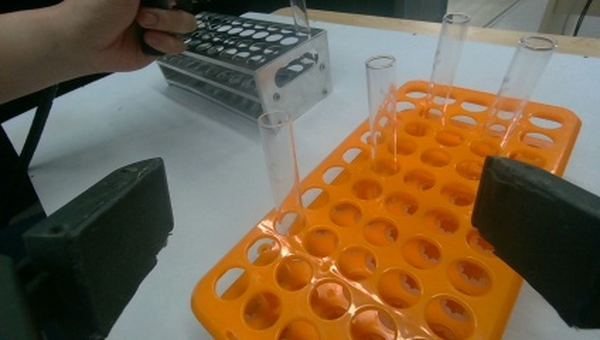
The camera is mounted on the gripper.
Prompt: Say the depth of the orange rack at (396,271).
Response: 0.15 meters

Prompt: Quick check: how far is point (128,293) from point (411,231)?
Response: 0.13 meters

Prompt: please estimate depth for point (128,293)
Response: 0.07 meters

